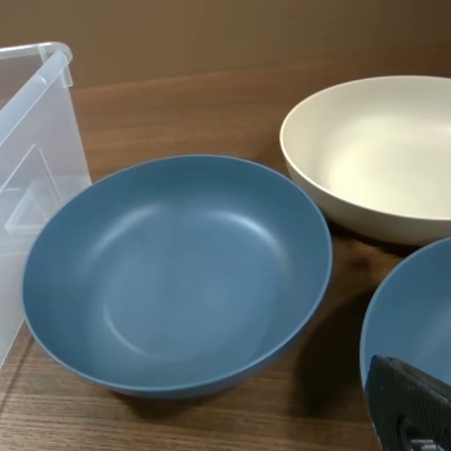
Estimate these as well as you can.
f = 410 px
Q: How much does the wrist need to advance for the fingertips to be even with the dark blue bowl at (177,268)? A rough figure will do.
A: 8 in
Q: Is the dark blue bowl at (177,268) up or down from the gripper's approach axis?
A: down
